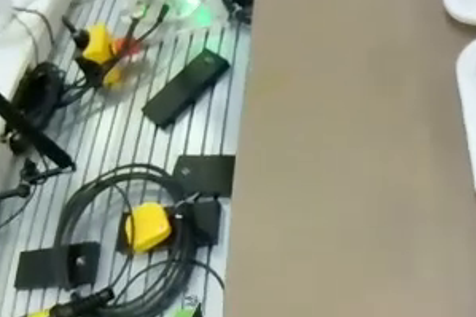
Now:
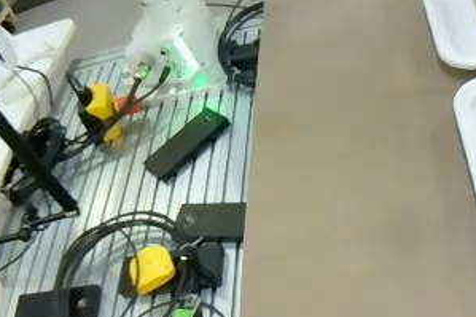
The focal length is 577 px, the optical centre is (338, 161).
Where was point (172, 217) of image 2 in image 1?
[169, 170]
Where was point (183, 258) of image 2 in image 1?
[179, 217]
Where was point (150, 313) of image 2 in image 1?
[147, 271]
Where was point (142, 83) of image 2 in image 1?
[140, 23]
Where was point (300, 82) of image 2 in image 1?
[296, 31]
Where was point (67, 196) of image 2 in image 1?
[62, 153]
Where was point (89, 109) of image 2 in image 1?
[86, 53]
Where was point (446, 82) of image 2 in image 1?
[452, 38]
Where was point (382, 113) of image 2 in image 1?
[381, 72]
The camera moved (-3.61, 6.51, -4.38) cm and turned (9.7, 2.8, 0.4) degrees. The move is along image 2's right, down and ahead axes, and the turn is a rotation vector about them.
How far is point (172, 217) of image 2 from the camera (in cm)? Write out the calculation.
In image 1: (169, 170)
Lens distortion: too large to triangulate
Depth by eye ≈ 83.1 cm
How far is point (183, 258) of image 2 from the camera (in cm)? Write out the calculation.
In image 1: (179, 217)
Lens distortion: too large to triangulate
Depth by eye ≈ 74.6 cm
